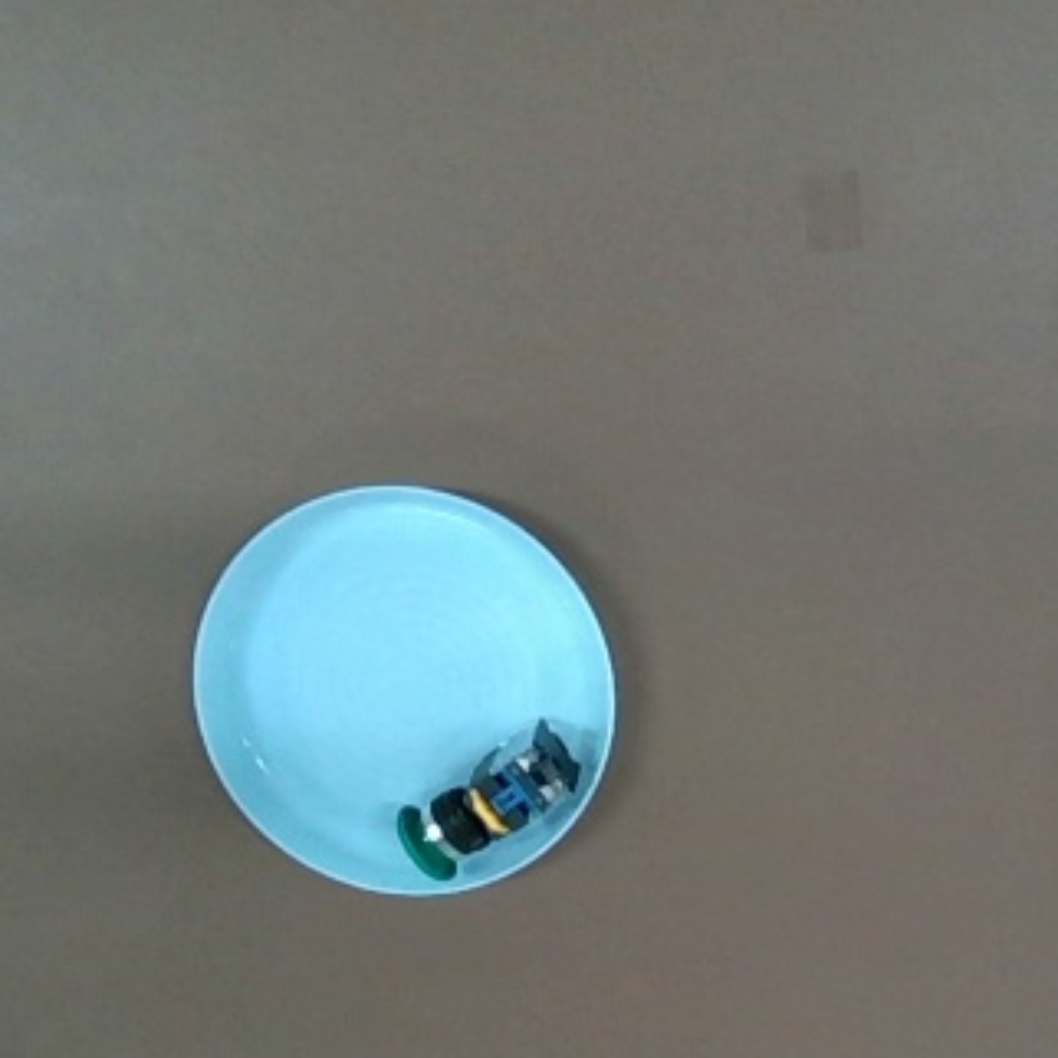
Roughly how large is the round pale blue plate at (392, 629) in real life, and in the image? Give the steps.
Physical size ~ 18.6 cm
Edges: (195, 691), (612, 691)
Apparent size = 612 - 195 = 417 px
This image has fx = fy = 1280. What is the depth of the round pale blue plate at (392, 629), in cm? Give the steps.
Distance = focal length * physical size / apparent size = 1280 * 18.6 / 417 = 57.1 cm
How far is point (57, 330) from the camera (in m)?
0.537
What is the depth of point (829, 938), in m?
0.595
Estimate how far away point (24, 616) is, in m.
0.570
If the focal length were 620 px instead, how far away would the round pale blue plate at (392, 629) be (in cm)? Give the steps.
Distance = focal length * physical size / apparent size = 620 * 18.6 / 417 = 27.7 cm
